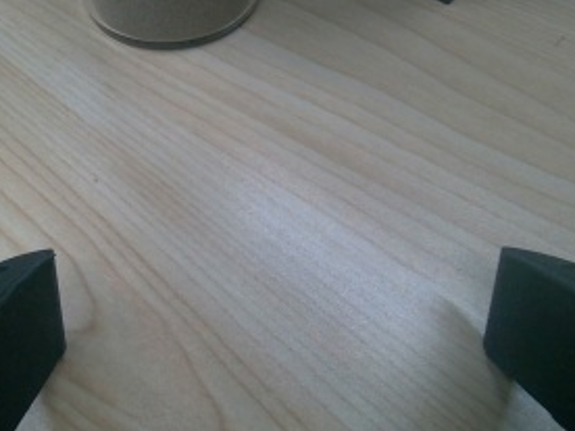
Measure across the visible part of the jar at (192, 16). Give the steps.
Actual size: about 3.5 cm
Endpoints: (92, 16), (248, 16)
Size in the image = 248 - 92 = 156 px
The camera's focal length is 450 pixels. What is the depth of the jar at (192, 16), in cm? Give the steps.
Depth = focal length * actual size / size in the image = 450 * 3.5 / 156 = 10.1 cm
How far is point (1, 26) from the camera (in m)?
0.105
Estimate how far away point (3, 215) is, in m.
0.082
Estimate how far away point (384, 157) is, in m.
0.088
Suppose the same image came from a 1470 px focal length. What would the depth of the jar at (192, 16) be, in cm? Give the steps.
Depth = focal length * actual size / size in the image = 1470 * 3.5 / 156 = 33.0 cm
